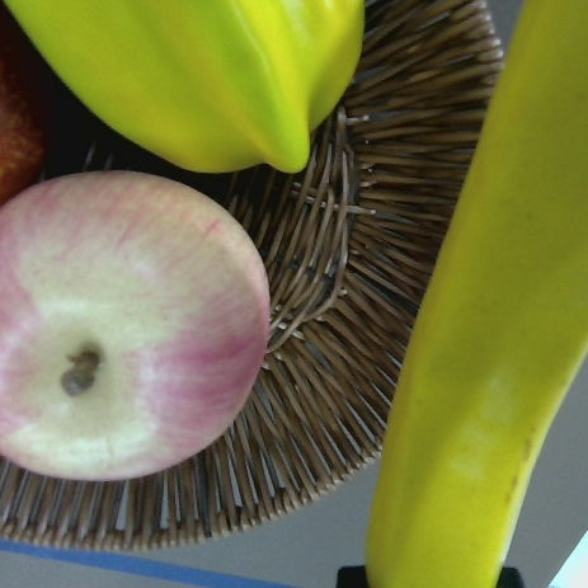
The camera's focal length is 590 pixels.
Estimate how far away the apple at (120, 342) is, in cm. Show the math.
True span ≈ 7.6 cm
Opposite edges: (120, 172), (120, 479)
Apparent span = 479 − 172 = 307 px
Depth = focal length × true span / apparent span = 590 × 7.6 / 307 = 14.6 cm
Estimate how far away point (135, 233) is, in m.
0.130
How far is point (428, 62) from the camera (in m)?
0.170
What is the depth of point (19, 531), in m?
0.194
